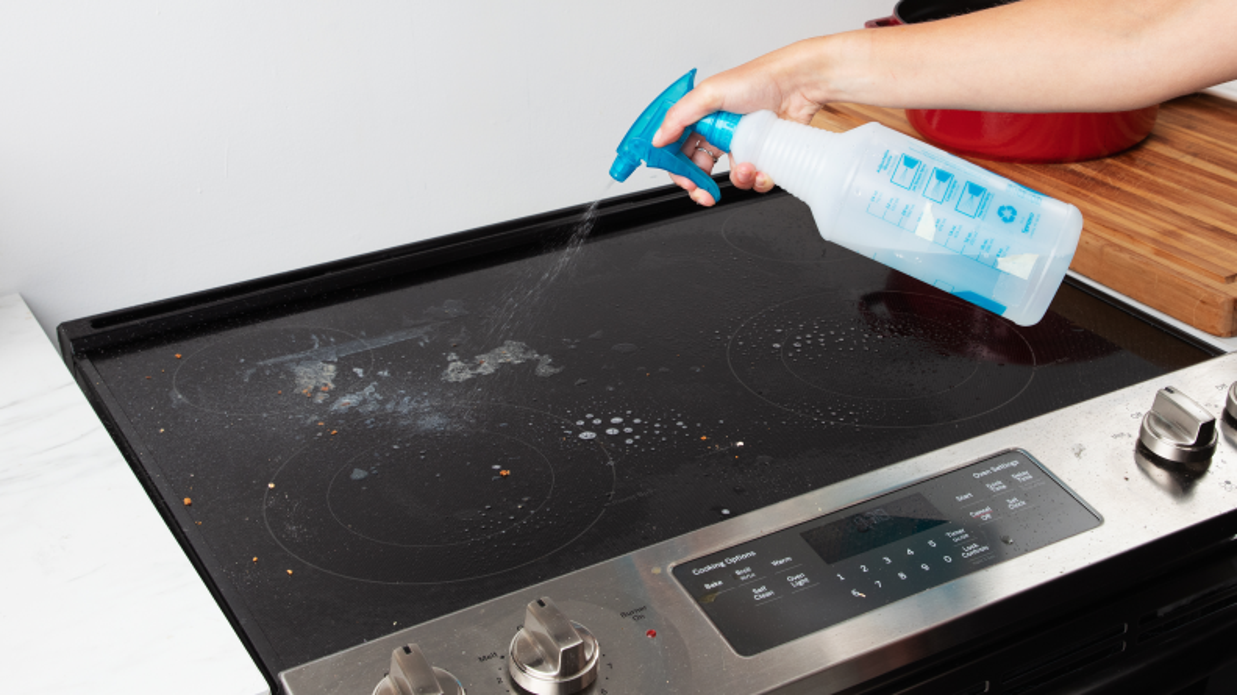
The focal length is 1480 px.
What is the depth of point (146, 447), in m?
0.933
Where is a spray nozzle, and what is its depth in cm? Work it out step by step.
Pixel: (673, 150)
Edge pixels: (614, 160), (739, 117)
Span in the image = √((739 − 614)² + (160 − 117)²) = 132 px
Physical span ≈ 8.6 cm
Distance from the camera = focal length × physical span / span in the image = 1480 × 8.6 / 132 = 96.4 cm
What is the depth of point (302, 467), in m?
0.912
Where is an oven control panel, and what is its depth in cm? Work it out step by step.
Pixel: (883, 550)
Edge pixels: (702, 606), (1067, 491)
Span in the image = √((1067 − 702)² + (606 − 491)²) = 383 px
Physical span ≈ 20.9 cm
Distance from the camera = focal length × physical span / span in the image = 1480 × 20.9 / 383 = 80.8 cm
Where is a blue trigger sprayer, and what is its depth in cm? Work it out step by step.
Pixel: (887, 202)
Edge pixels: (639, 117), (1065, 263)
Span in the image = √((1065 − 639)² + (263 − 117)²) = 450 px
Physical span ≈ 28.0 cm
Distance from the camera = focal length × physical span / span in the image = 1480 × 28.0 / 450 = 92.1 cm
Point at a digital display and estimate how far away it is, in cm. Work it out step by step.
Pixel: (873, 528)
Edge pixels: (808, 544), (937, 509)
Span in the image = √((937 − 808)² + (544 − 509)²) = 134 px
Physical span ≈ 7.4 cm
Distance from the camera = focal length × physical span / span in the image = 1480 × 7.4 / 134 = 81.7 cm
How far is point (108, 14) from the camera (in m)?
1.075
